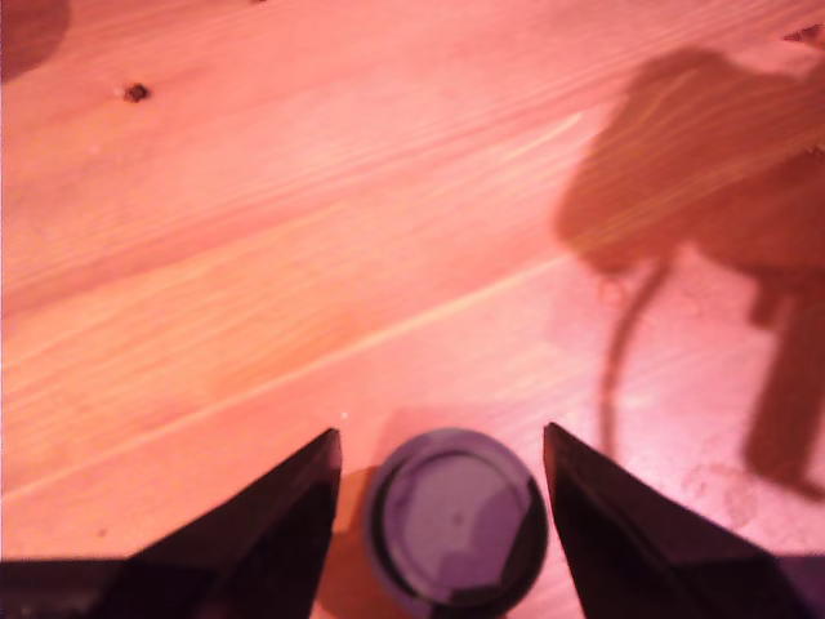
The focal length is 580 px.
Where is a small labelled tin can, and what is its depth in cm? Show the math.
Position in the image: (456, 512)
Endpoints: (364, 523), (547, 523)
Span in pixels = 547 − 364 = 183 px
Physical span ≈ 3.6 cm
Depth = focal length × physical span / span in pixels = 580 × 3.6 / 183 = 11.4 cm
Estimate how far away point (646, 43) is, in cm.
22.1
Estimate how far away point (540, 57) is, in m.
0.22
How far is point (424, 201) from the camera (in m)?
0.19
